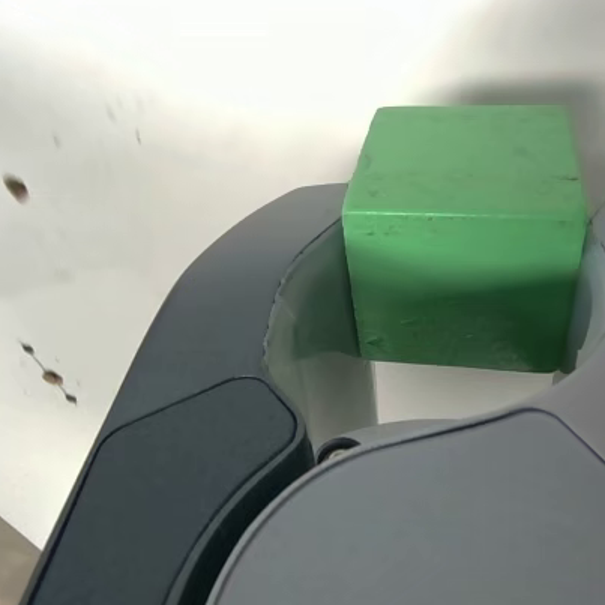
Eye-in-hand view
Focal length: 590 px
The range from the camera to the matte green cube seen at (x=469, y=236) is 0.095 m.
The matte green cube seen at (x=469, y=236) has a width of 0.039 m.
